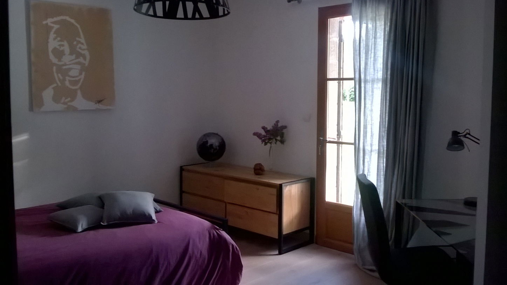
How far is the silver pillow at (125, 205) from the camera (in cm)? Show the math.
Opposite edges: (103, 208), (154, 206)
Actual span ~ 37.0 cm
Apparent span = sqrt((154 - 103)**2 + (208 - 206)**2) = 51 px
Focal length ~ 490 px
Depth = focal length * actual span / apparent span = 490 * 37.0 / 51 = 355.5 cm
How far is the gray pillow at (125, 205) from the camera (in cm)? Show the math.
Opposite edges: (103, 208), (154, 206)
Actual span ~ 37.3 cm
Apparent span = sqrt((154 - 103)**2 + (208 - 206)**2) = 51 px
Depth = focal length * actual span / apparent span = 490 * 37.3 / 51 = 358.4 cm
